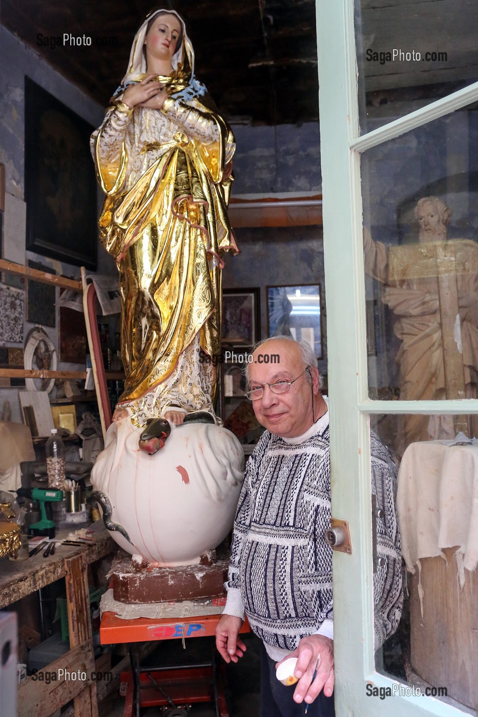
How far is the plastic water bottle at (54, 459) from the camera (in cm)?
296.3
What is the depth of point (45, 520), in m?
2.72
